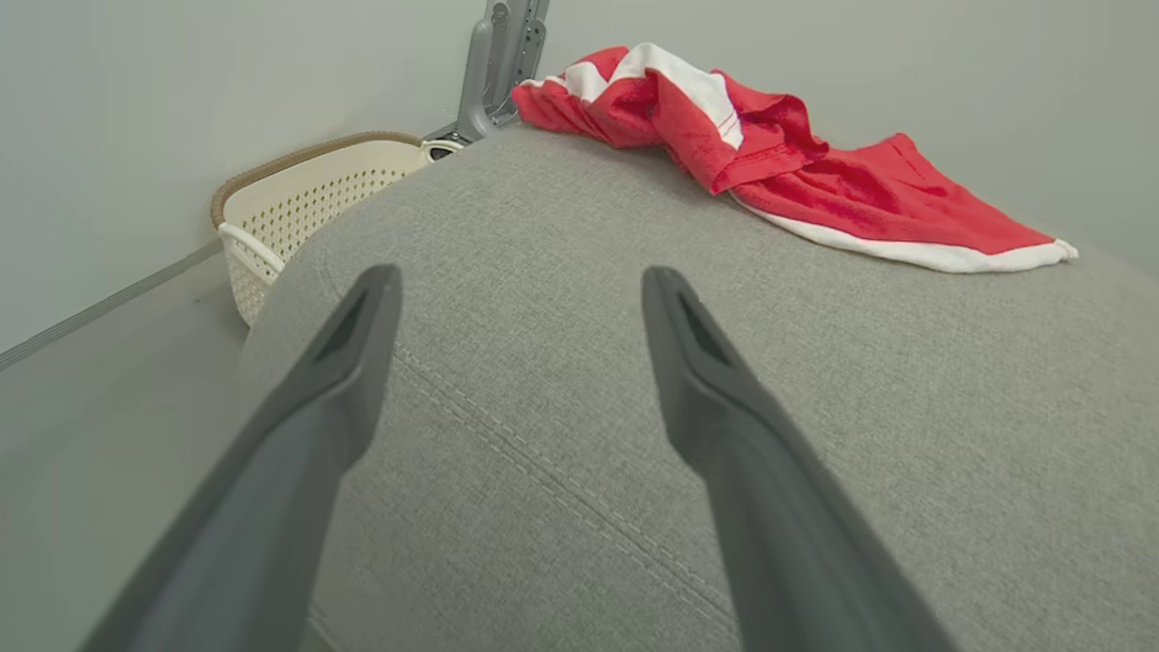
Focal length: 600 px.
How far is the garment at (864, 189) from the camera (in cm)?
39.9
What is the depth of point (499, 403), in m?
0.241
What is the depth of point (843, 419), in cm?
24.6
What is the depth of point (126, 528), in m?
0.433
